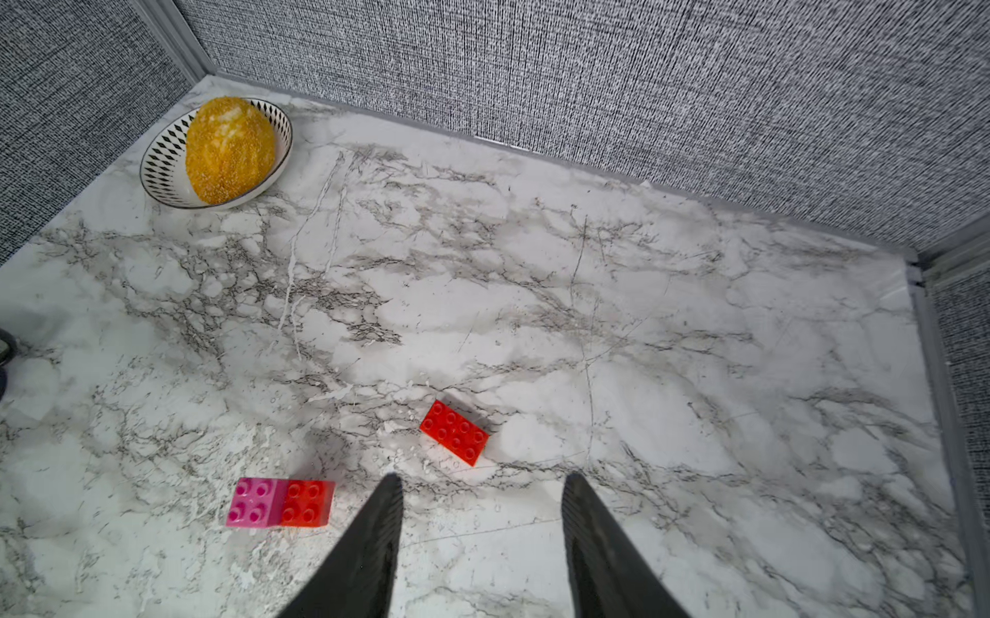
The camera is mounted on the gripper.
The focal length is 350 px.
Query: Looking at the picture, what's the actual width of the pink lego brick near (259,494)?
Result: It's about 4 cm across.
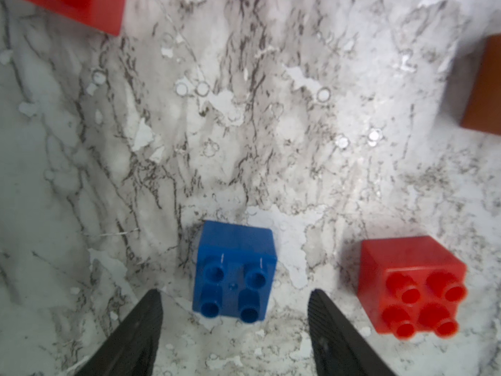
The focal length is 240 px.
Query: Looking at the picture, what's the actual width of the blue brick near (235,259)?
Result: It's about 3 cm across.
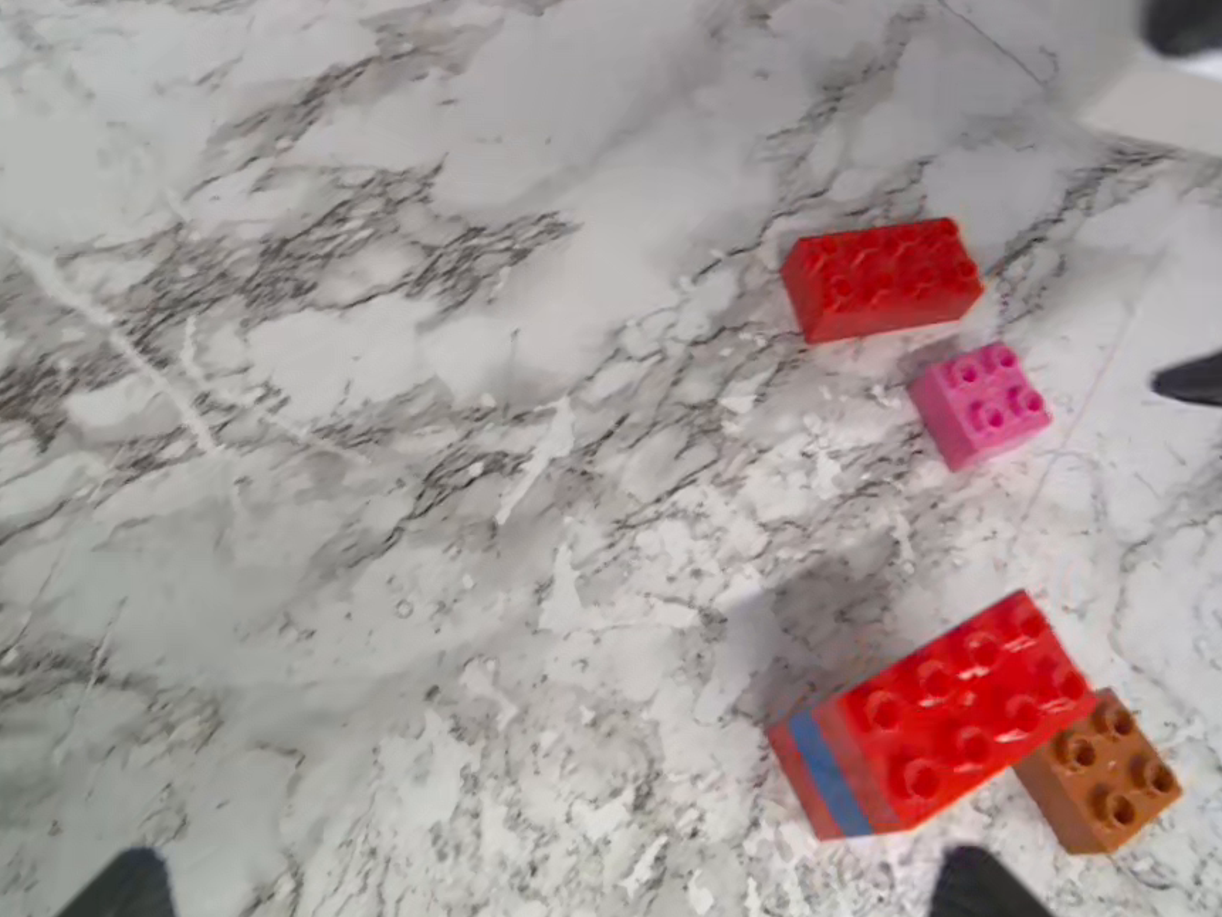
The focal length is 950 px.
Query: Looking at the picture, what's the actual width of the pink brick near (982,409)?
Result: It's about 4 cm across.
